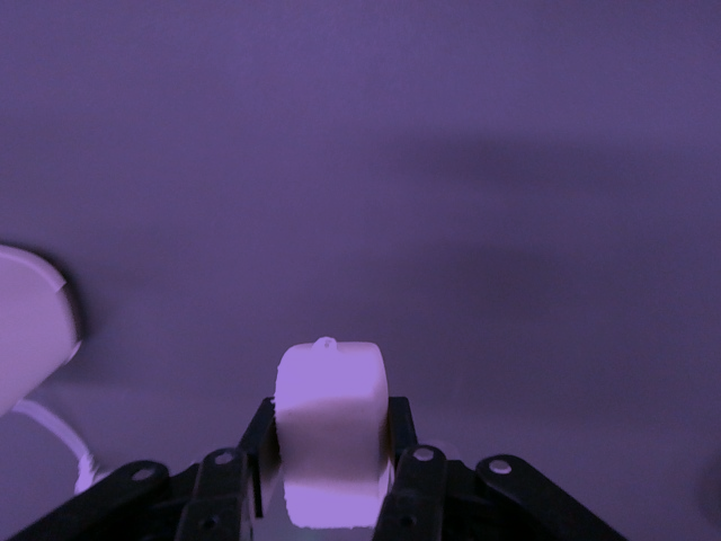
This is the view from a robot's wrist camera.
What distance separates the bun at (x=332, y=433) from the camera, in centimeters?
Somewhere near 14.1 cm.

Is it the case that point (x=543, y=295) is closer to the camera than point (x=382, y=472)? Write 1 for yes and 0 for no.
0

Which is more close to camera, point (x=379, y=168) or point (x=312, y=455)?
It's point (x=312, y=455).

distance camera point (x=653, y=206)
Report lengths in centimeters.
About 35.0 cm.

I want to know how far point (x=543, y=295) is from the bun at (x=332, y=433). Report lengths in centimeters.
Roughly 30.9 cm.

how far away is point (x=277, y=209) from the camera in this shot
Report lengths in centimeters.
38.2 cm or so.

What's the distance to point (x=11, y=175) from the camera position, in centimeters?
It's 39.2 cm away.

